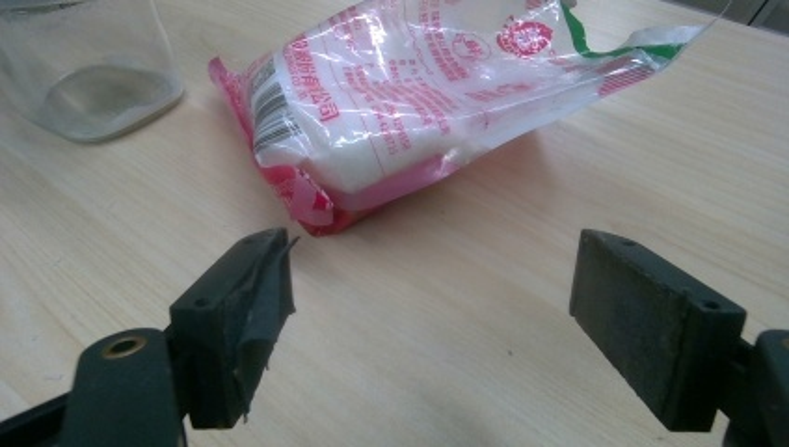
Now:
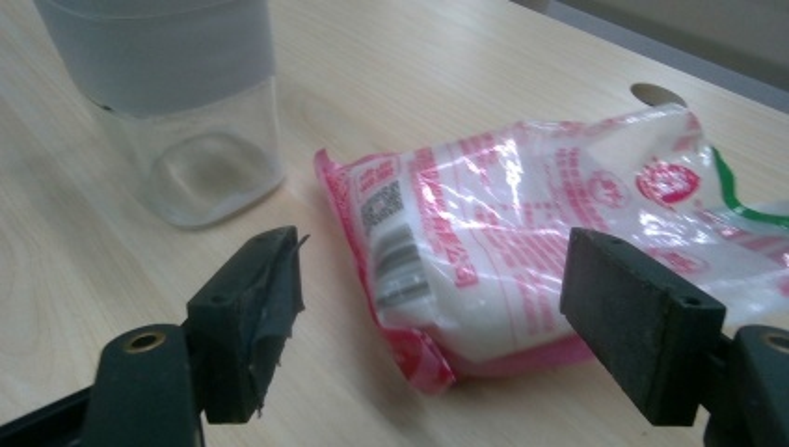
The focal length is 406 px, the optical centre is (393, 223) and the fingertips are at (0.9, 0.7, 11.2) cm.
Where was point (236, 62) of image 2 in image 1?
out of view
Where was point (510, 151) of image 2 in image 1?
[373, 18]
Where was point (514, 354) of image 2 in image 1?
[384, 179]
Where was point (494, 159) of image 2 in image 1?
[358, 25]
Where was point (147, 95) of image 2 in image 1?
out of view
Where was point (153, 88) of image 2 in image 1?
out of view
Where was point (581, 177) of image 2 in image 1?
[445, 39]
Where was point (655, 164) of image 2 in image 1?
[513, 23]
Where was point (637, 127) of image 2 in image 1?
out of view
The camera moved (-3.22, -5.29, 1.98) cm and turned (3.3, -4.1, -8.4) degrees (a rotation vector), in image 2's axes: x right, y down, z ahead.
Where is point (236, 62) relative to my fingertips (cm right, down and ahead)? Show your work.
Same point in image 1: out of view, so can't triangulate
Depth ≈ 15.7 cm
Right of the camera = (x - centre x) × depth / focal length = (236 - 393) × 15.7 / 406 = -6.1 cm
Down from the camera = (y - centre y) × depth / focal length = (62 - 223) × 15.7 / 406 = -6.2 cm
From the fingertips = (right, down, depth) - fingertips = (-6.1, -6.2, 15.7) - (0.9, 0.7, 11.2) = (-7.0, -6.9, 4.5) cm
Between the fingers? no
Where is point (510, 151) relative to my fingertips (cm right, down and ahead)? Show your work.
Same point in image 1: (373, 18)
Lens distortion: small
Corrected for the turn = (373, 18) rotated by (-3.3, 4.1, 8.4) degrees = (430, 48)
Disparity in y = 48 - 151 = -103 px
Pixels from centre = 48 - 223 = -175 px
Depth = (focal length × move down - pixels from centre × move ahead) / disparity = (406 × (-5.29) - (-175) × 1.98) / (-103) = (-2147.74 - (-346.5)) / (-103) = -1801.24 / (-103) = 17.5 cm
Right of the camera = (x - centre x) × depth / focal length = (510 - 393) × 17.5 / 406 = 5.0 cm
Down from the camera = (y - centre y) × depth / focal length = (151 - 223) × 17.5 / 406 = -3.1 cm
From the fingertips = (right, down, depth) - fingertips = (5.0, -3.1, 17.5) - (0.9, 0.7, 11.2) = (4.1, -3.8, 6.3) cm
Between the fingers? no
